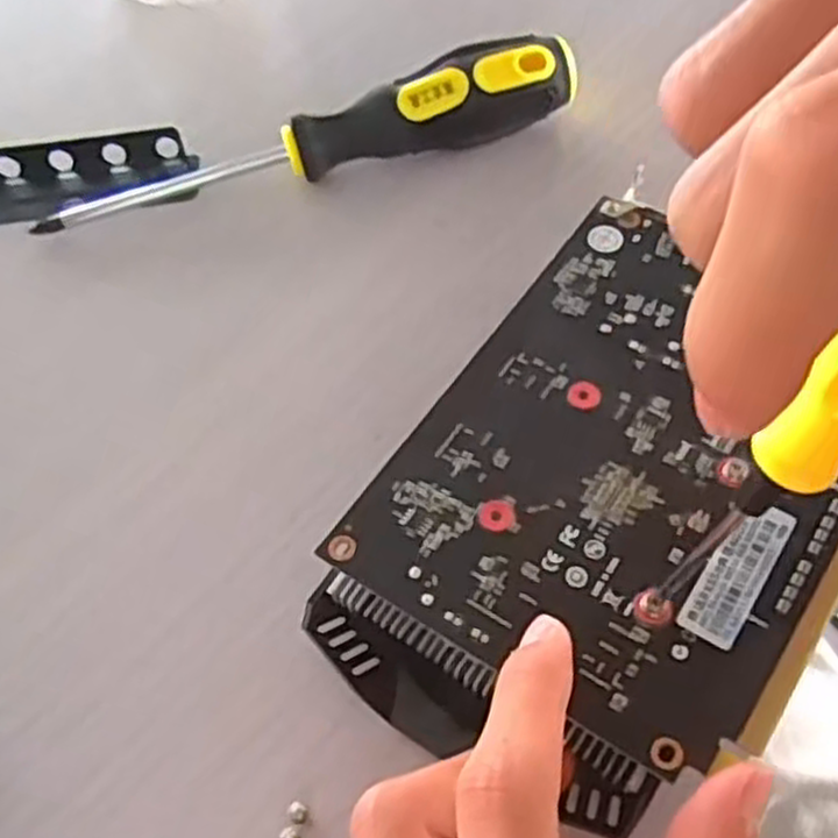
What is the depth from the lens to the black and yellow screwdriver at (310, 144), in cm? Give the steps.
Edge pixels: (36, 233), (574, 55)
True size parallel to the image plane: about 20.4 cm
Apparent size = sqrt((574 - 36)^2 + (233 - 55)^2) = 567 px
Focal length: about 900 px
Distance from the camera = focal length * true size / apparent size = 900 * 20.4 / 567 = 32.4 cm
